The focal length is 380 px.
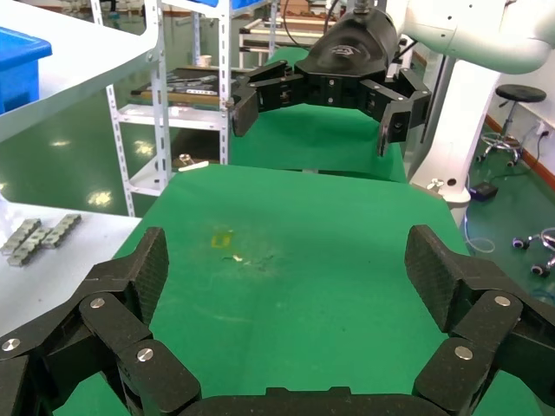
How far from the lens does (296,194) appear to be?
79.6 centimetres

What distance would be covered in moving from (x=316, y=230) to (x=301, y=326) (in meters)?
0.224

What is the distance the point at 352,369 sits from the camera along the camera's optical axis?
0.457 metres

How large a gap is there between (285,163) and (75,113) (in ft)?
8.553

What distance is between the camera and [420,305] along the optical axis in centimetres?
55.7

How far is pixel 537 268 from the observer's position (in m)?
2.000

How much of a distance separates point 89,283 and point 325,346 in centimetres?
41.6

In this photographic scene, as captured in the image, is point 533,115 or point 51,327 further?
point 533,115

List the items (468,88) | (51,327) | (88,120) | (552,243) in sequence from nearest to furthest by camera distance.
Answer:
1. (51,327)
2. (468,88)
3. (552,243)
4. (88,120)

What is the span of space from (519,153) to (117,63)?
3359 millimetres

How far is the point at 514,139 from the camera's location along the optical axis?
10.610ft

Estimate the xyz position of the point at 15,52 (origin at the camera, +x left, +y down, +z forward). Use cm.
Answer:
(24.9, -14.8, 34.5)

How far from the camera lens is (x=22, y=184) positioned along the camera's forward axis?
86.98 inches

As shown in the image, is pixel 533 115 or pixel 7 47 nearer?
pixel 7 47

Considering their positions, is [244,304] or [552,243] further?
[552,243]

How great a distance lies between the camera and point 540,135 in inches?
118.58

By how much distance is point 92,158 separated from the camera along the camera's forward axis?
2.536 metres

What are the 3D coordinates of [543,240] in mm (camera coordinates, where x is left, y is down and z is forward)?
(-1460, 180, 2126)

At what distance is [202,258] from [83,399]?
0.261m

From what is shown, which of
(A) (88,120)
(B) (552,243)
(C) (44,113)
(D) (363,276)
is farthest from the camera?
(A) (88,120)

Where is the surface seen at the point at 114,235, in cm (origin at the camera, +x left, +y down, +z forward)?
(34.4, 5.8, 78.1)

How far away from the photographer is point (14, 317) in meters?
0.569

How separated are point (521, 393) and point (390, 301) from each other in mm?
182
